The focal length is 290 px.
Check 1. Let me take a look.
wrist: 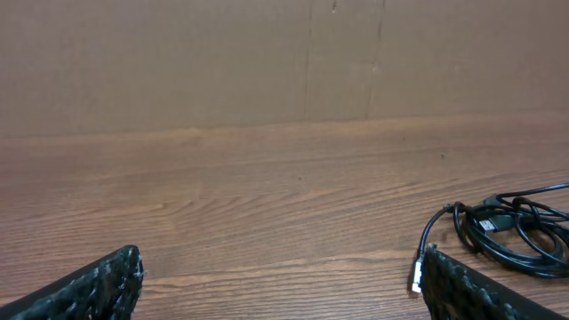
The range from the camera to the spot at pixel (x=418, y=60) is 61.6 centimeters.
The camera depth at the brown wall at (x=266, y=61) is 57.1 centimeters.
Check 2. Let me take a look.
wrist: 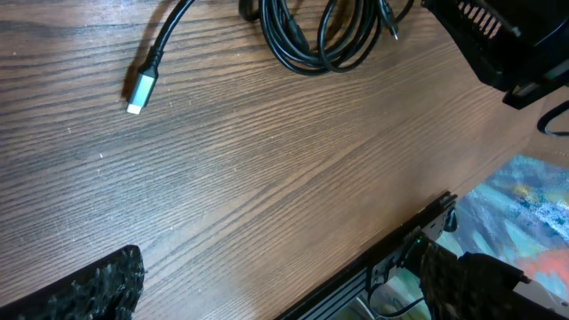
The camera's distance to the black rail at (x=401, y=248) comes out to 45.1 centimeters.
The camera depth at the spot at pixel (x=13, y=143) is 15.4 centimeters.
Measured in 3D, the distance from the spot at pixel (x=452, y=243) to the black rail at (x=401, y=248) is 82.0 centimeters.
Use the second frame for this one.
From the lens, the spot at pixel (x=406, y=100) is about 35.4 centimeters away.
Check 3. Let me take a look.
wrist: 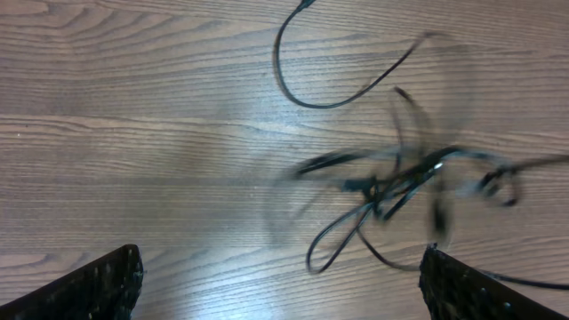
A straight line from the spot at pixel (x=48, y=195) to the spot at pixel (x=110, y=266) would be 33.9 centimeters long.
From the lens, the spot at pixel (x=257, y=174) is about 37.0 centimeters away.
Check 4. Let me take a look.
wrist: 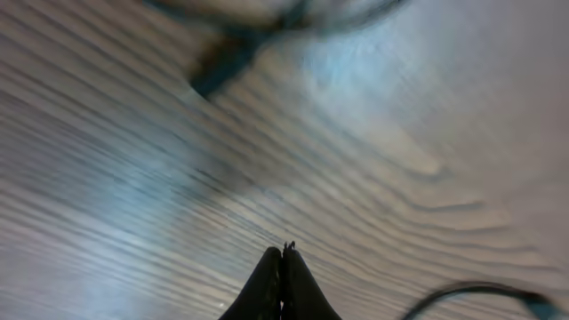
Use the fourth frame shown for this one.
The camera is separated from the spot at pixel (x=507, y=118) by 13.2 centimeters.
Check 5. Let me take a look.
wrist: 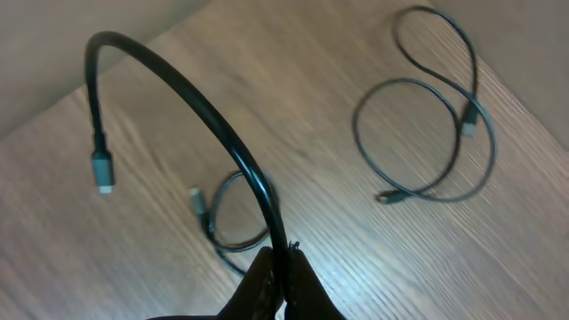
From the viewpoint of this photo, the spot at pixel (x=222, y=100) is 31.5 centimeters away.
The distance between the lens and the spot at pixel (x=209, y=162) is 30.2 centimeters.
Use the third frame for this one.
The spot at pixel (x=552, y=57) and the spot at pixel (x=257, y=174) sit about 47.1 centimeters from each other.
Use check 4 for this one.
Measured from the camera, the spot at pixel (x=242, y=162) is 12.9 centimeters away.
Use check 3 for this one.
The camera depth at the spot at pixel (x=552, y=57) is 42.7 centimeters.
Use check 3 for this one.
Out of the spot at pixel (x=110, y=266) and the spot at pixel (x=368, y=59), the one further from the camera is the spot at pixel (x=368, y=59).
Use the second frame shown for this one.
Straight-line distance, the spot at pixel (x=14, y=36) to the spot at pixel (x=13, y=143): 5.5 centimeters.
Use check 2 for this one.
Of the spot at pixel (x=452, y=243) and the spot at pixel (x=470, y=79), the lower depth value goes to the spot at pixel (x=470, y=79).
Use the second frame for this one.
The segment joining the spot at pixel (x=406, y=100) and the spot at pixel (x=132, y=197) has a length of 31.5 centimeters.
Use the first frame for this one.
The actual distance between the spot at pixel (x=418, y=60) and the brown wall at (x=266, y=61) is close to 32.8 centimeters.
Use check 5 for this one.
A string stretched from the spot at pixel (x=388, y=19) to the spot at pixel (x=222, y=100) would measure 22.9 centimeters.
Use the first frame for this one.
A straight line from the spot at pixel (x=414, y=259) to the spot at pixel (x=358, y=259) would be 6.0 centimeters long.
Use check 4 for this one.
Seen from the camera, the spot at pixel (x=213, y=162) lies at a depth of 12.8 centimeters.
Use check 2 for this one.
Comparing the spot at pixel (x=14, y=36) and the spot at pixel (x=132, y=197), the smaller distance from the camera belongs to the spot at pixel (x=14, y=36).
